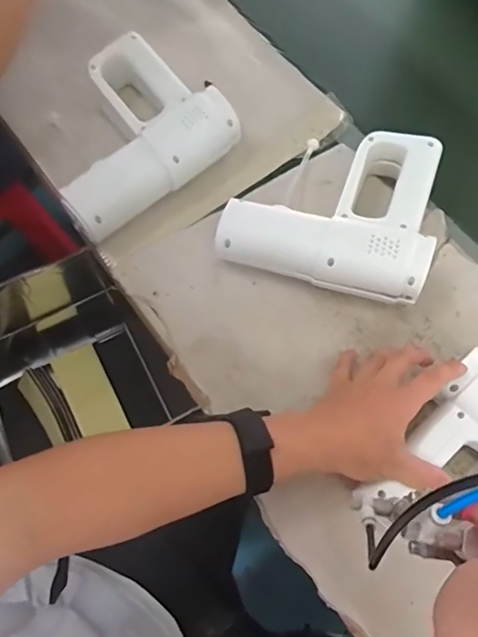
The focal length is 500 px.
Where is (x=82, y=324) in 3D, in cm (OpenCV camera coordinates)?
(-37.7, 1.4, 120.1)

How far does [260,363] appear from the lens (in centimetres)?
52.0

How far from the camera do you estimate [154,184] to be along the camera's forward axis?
543 millimetres

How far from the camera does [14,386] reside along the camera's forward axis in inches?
47.50

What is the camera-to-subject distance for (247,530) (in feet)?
3.574

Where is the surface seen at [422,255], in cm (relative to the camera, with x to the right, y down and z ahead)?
(17.4, -5.9, 47.2)

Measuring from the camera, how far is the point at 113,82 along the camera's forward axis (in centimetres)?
62.3

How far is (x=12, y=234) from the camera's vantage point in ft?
4.637

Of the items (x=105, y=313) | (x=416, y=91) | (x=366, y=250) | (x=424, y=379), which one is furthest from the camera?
(x=105, y=313)

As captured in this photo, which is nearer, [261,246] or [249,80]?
[261,246]

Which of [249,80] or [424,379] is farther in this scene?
[249,80]

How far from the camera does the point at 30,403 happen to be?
117.7 cm

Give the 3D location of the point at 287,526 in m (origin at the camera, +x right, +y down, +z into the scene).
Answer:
(0.043, 0.187, 0.448)

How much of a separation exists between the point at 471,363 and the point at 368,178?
0.799 ft

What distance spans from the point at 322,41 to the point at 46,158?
447mm

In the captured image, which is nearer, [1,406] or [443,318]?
[443,318]

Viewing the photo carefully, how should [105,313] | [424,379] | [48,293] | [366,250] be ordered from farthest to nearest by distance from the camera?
[105,313]
[48,293]
[366,250]
[424,379]

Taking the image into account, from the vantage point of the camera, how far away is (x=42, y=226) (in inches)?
41.60

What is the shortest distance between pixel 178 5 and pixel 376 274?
1.682ft

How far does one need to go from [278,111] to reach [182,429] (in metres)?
0.429

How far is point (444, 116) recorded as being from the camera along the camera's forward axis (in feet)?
2.504

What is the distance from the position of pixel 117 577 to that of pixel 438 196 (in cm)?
70.8

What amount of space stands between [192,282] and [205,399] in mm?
128
